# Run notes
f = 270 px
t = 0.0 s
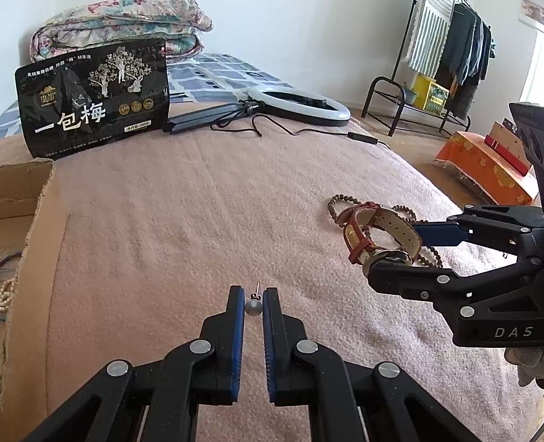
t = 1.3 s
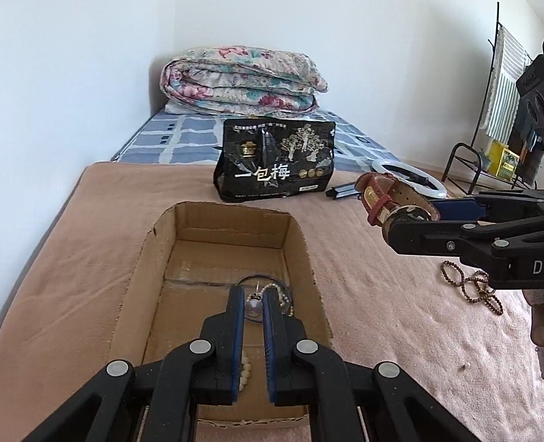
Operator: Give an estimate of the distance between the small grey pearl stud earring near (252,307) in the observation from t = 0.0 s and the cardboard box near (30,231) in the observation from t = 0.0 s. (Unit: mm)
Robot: Roughly 153 millimeters.
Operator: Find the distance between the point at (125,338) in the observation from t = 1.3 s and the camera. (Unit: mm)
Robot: Roughly 186 millimeters.
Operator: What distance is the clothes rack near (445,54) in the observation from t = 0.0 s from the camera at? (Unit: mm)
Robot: Roughly 1544 millimeters.
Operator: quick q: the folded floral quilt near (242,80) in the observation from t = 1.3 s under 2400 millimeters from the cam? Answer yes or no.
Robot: Yes.
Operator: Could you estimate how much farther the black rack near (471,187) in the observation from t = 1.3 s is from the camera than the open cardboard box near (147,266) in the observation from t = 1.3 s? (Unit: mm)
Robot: Roughly 1340 millimeters.
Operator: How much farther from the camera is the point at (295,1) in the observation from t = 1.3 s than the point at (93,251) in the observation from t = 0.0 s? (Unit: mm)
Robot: 1010 millimeters.
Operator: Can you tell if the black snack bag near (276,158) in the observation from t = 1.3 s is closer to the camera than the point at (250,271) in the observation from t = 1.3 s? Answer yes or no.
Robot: No.
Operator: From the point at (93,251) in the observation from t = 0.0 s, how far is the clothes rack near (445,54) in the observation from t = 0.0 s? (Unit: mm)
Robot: Roughly 2548 millimeters.
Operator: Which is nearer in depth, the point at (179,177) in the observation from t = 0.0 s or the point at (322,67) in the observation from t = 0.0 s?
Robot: The point at (179,177) in the observation from t = 0.0 s.
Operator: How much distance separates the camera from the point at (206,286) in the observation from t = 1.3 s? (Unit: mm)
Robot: Roughly 304 millimeters.
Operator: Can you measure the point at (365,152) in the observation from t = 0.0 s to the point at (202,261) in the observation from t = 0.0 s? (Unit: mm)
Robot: Roughly 387 millimeters.
